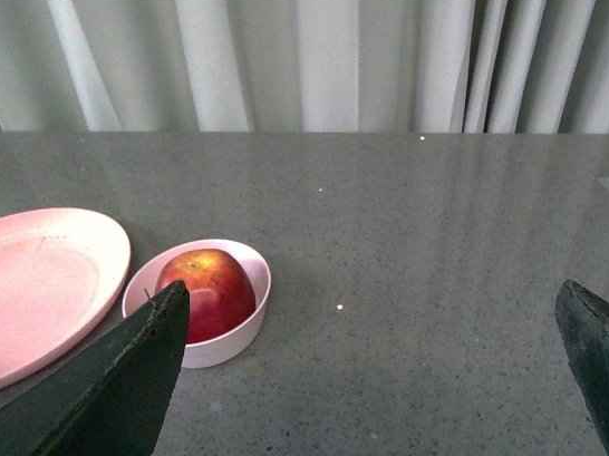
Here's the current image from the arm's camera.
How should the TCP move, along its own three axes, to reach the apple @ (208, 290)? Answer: left 106 mm, then down 164 mm, then forward 180 mm
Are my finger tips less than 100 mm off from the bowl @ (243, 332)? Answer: no
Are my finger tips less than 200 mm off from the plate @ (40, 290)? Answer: no
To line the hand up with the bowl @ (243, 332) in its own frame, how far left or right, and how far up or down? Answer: left 80 mm, then down 196 mm
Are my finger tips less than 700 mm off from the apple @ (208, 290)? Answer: yes
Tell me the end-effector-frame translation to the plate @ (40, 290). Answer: left 294 mm, then down 223 mm, then forward 243 mm
